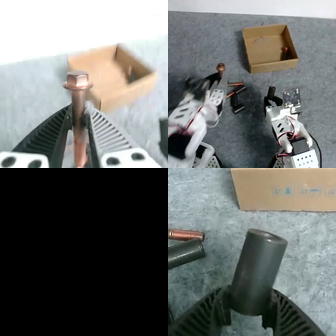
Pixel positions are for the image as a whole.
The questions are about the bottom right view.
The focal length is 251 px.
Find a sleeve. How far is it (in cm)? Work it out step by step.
Position in the image: (256, 271)
Endpoints: (243, 314), (268, 232)
Apparent size = √((268 − 243)² + (314 − 232)²) = 86 px
Actual size ≈ 3.8 cm
Distance = focal length × actual size / apparent size = 251 × 3.8 / 86 = 11.1 cm
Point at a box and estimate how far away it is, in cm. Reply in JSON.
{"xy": [327, 188], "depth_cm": 21.1}
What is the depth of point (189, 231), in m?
0.23
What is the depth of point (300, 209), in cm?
23.4
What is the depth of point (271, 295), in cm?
11.8
